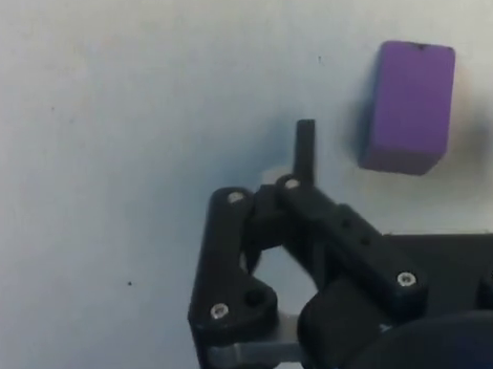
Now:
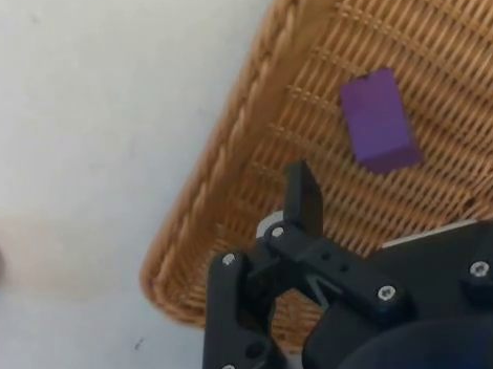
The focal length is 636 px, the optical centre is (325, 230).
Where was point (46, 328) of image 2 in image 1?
out of view
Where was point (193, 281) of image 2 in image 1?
out of view
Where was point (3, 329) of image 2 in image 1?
out of view
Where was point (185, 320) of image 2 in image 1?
out of view
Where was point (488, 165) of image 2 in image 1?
out of view
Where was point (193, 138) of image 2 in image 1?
hidden
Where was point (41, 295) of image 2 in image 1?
out of view
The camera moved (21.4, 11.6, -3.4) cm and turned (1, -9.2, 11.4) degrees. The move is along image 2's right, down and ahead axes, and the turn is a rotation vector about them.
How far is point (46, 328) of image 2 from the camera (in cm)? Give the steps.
Same point in image 1: out of view, so can't triangulate
Estimated depth ≈ 48.0 cm
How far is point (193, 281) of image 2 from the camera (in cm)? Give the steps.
Same point in image 1: out of view, so can't triangulate
Estimated depth ≈ 38.2 cm
